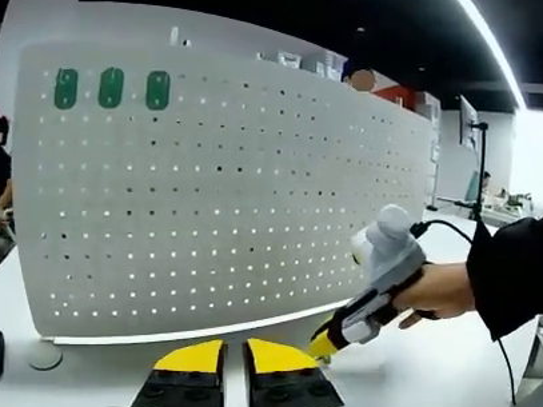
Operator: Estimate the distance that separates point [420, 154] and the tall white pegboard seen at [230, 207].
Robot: Roughly 0.424 m in a straight line.
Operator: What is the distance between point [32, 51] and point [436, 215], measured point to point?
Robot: Roughly 1.962 m.
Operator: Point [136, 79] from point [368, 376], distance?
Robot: Around 0.446 m, point to point.
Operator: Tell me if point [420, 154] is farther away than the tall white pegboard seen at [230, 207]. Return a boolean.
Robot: true
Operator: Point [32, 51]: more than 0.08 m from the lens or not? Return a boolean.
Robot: true
